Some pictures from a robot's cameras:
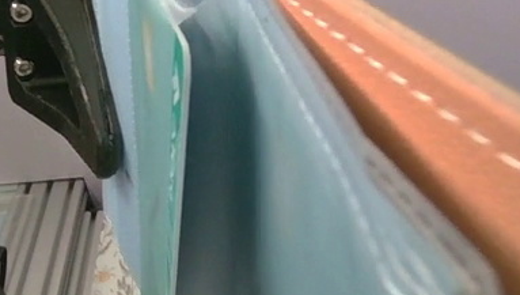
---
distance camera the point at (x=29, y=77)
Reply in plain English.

18 centimeters, roughly.

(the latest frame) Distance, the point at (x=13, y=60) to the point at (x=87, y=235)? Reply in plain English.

~53 centimeters

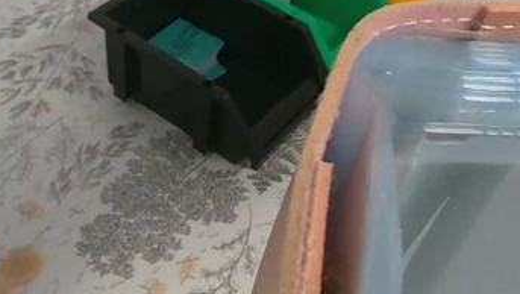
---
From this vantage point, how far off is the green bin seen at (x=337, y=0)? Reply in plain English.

Depth: 67 centimeters.

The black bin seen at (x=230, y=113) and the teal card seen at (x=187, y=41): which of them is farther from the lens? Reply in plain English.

the teal card

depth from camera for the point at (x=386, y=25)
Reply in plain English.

I'd estimate 8 centimeters.

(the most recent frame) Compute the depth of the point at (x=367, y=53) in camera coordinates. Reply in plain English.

I'd estimate 8 centimeters.

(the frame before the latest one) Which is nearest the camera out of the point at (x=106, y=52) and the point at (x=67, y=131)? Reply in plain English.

It's the point at (x=106, y=52).

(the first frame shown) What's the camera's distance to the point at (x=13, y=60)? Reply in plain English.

Around 18 centimeters.

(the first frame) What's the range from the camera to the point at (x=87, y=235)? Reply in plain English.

Around 68 centimeters.

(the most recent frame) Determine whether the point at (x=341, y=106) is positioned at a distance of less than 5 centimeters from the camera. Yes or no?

No

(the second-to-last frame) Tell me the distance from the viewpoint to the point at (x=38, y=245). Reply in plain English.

Approximately 65 centimeters.

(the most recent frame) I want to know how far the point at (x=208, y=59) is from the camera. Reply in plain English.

61 centimeters.

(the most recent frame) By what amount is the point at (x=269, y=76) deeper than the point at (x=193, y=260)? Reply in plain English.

It's 12 centimeters deeper.

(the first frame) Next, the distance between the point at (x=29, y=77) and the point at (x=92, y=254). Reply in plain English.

About 50 centimeters.

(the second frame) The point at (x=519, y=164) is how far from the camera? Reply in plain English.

Maybe 9 centimeters.

